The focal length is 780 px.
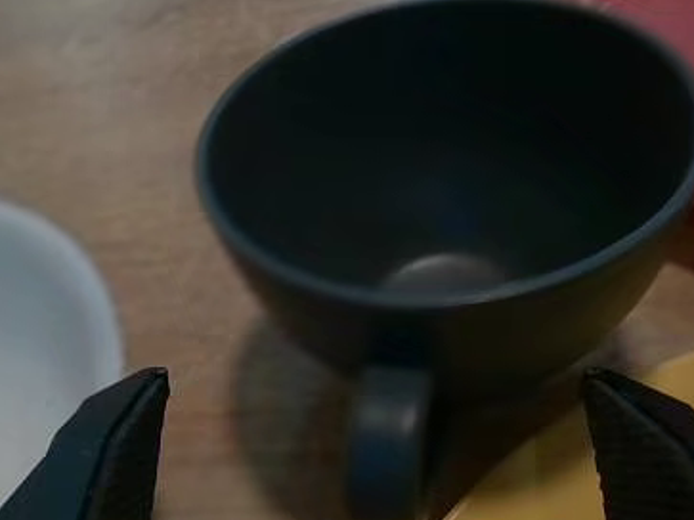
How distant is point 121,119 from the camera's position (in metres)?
0.274

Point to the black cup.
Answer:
(454, 173)

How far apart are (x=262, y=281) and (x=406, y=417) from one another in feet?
0.104

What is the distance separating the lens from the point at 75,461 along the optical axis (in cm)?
7.8

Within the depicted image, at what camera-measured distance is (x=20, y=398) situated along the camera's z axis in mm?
169

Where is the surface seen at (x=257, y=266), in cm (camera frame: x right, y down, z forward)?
(-1.5, 0.1, 12.3)

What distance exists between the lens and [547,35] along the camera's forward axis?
0.556 feet

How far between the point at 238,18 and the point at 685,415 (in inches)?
10.29

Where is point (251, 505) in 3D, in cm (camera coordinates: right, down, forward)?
(-2.1, 5.3, 16.3)

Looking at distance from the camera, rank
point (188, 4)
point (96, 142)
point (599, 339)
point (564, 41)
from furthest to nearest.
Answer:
point (188, 4), point (96, 142), point (564, 41), point (599, 339)

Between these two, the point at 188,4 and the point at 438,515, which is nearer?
the point at 438,515

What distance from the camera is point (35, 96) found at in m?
0.294

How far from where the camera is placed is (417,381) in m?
0.124

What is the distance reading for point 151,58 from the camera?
0.988ft

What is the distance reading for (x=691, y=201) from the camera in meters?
0.125

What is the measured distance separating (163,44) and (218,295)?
143 mm

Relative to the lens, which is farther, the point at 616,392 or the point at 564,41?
the point at 564,41

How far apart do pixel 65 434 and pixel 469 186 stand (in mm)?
130
